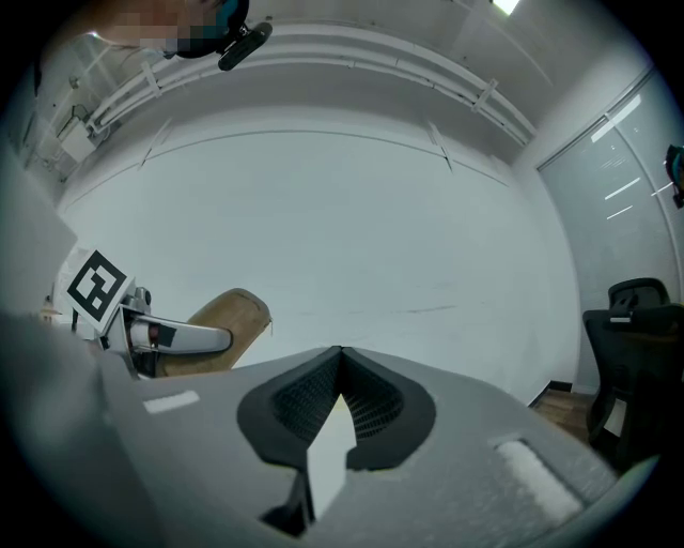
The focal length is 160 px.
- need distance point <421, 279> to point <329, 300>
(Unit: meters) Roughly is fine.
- Around 0.42m, point to point.
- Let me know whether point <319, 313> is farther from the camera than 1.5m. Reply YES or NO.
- NO.
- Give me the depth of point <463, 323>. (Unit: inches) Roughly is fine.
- Approximately 26in.
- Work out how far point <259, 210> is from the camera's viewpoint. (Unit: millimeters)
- It's about 659mm away.
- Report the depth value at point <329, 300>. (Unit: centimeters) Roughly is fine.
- Point <329, 300> sits about 62cm away.
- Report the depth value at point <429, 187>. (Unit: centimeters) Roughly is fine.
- Depth: 83cm.
